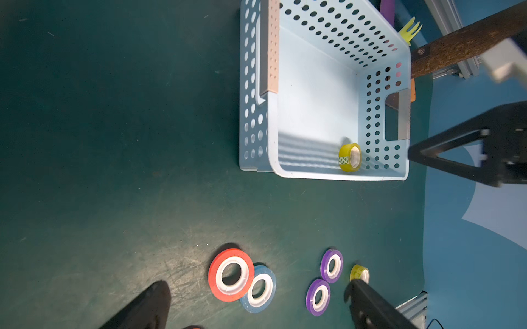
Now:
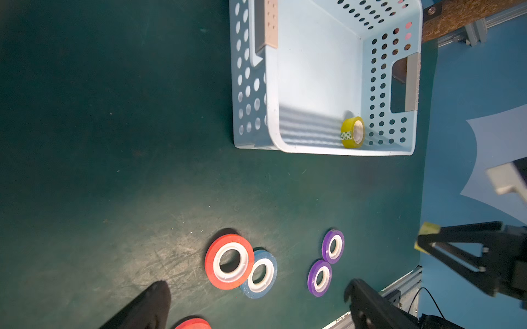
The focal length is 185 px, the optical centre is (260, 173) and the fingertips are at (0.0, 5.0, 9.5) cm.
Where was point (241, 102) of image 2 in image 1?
[247, 131]
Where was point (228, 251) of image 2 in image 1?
[230, 264]
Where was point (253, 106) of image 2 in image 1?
[257, 136]
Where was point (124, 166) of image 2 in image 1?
[144, 184]
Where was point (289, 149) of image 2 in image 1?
[286, 174]
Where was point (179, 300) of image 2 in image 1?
[182, 309]
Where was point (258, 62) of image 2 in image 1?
[262, 102]
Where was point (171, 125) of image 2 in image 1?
[186, 150]
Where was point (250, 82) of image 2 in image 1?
[255, 116]
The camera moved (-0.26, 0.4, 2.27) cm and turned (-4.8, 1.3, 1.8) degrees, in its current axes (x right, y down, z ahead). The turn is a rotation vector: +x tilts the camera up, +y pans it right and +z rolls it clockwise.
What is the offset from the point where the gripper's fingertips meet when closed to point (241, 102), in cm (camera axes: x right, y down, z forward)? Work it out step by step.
Match in image 1: (247, 131)
Lens distortion: small, but non-square pixels can throw off triangulation
Depth: about 17.6 cm
Right of the camera: about -1.8 cm
Down from the camera: about -6.4 cm
Offset = (right, down, depth) - fingertips = (-1.8, -6.4, 17.6) - (0.0, 5.0, 9.5) = (-1.8, -11.4, 8.1) cm
Between the fingers? no
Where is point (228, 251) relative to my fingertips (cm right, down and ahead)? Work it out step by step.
Match in image 1: (230, 264)
Lens distortion: small
Without the rotation = (230, 264) rotated by (4.8, -1.3, -1.8) degrees = (229, 247)
Parallax in y = 247 - 251 = -4 px, too small to triangulate
Depth: about 20.5 cm
Right of the camera: about -3.6 cm
Down from the camera: about 8.1 cm
Offset = (right, down, depth) - fingertips = (-3.6, 8.1, 20.5) - (0.0, 5.0, 9.5) = (-3.6, 3.1, 11.0) cm
Between the fingers? no
